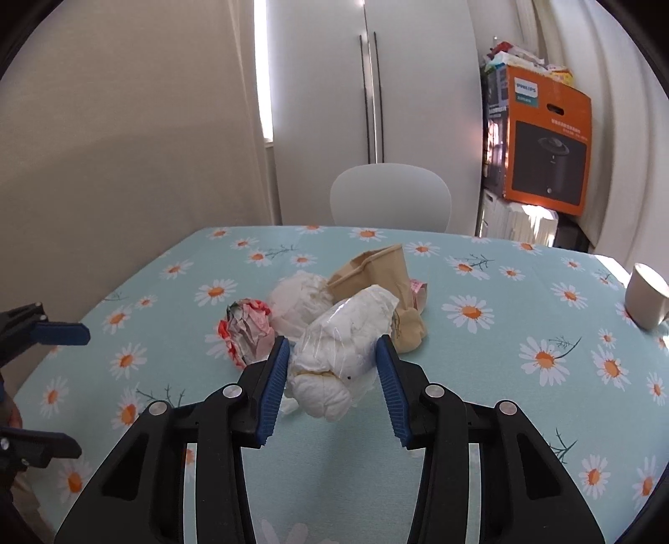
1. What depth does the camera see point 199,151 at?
around 51.2cm
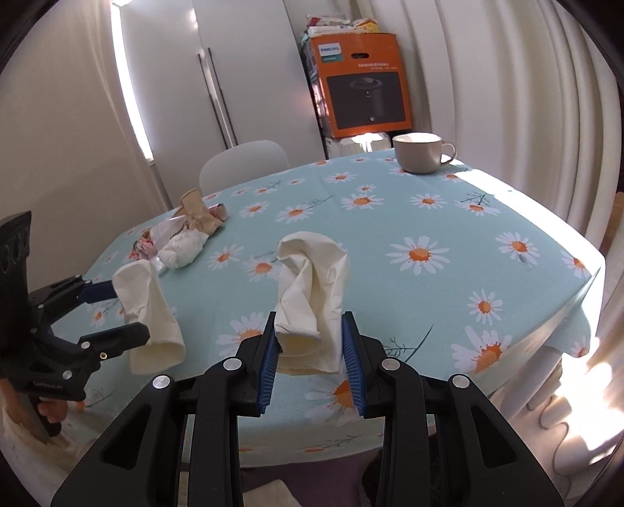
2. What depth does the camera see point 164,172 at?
around 121.8cm
